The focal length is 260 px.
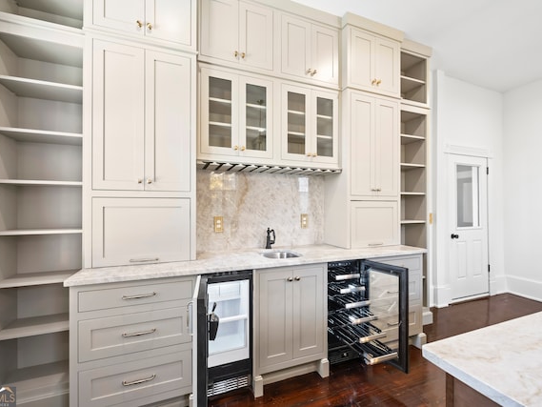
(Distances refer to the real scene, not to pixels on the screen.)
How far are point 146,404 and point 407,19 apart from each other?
402 centimetres

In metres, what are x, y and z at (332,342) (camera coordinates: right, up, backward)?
(0.52, -1.19, -2.22)

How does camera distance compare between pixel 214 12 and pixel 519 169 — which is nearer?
pixel 214 12

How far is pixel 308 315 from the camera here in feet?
6.82

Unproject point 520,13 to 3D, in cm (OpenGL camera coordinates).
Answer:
(247, 189, -267)

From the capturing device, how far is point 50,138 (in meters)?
1.77

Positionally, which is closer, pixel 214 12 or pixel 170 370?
pixel 170 370

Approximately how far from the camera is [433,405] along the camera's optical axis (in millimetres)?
1859

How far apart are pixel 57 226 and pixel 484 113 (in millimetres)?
5758

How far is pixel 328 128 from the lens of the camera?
103 inches

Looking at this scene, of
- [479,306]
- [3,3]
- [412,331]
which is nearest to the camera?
[3,3]

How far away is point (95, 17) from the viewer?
1.70 meters

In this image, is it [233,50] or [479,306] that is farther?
[479,306]

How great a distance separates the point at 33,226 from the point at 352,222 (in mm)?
2706

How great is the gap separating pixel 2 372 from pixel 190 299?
1292 mm

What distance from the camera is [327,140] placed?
261 cm

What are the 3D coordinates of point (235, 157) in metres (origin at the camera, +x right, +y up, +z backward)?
(-0.31, 0.39, -2.19)

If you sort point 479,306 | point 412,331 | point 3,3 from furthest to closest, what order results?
1. point 479,306
2. point 412,331
3. point 3,3

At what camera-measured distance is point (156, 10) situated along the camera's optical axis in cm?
186

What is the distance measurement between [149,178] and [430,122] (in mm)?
3256

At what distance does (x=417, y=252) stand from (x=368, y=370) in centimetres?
117

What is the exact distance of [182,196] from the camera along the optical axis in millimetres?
1930

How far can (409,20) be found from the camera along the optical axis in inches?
106
